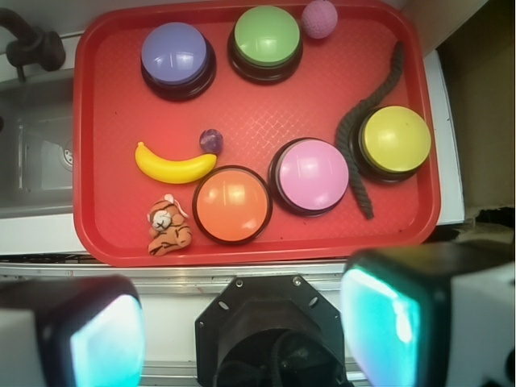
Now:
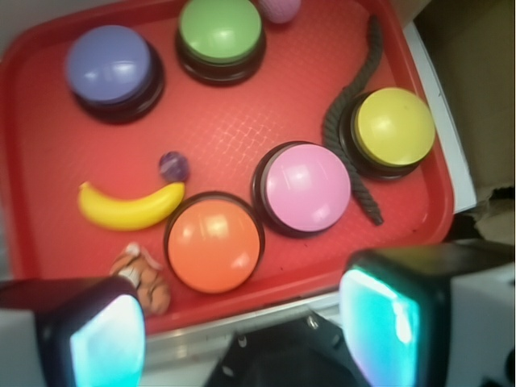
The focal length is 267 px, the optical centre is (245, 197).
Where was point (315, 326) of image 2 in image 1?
[298, 284]
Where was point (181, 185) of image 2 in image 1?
[214, 157]
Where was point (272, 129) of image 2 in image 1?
[294, 125]
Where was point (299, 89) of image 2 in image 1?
[323, 95]
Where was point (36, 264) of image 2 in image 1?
[91, 198]
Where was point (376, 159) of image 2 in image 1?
[375, 163]
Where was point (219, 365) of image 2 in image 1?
[218, 299]
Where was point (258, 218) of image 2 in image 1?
[270, 194]
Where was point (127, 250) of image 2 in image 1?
[165, 198]
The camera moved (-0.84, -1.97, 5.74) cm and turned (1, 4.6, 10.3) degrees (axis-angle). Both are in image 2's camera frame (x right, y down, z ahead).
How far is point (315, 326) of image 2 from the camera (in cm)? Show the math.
In image 1: (298, 284)
Lens distortion: small
Without the rotation = (298, 284) rotated by (-1, -4.6, -10.3) degrees = (291, 279)
Disparity in y = 279 - 326 = -47 px
Pixels from centre = 279 - 197 = 82 px
Depth = (focal length * move down - pixels from centre * move ahead) / disparity = (267 * (-1.97) - 82 * 5.74) / (-47) = (-525.99 - 470.68) / (-47) = -996.67 / (-47) = 21.2 cm
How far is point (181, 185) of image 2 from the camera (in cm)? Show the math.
In image 1: (214, 157)
Lens distortion: small
Without the rotation = (214, 157) rotated by (-1, -4.6, -10.3) degrees = (186, 169)
Disparity in y = 169 - 185 = -16 px
Pixels from centre = 169 - 197 = -28 px
Depth = (focal length * move down - pixels from centre * move ahead) / disparity = (267 * (-1.97) - (-28) * 5.74) / (-16) = (-525.99 - (-160.72)) / (-16) = -365.27 / (-16) = 22.8 cm
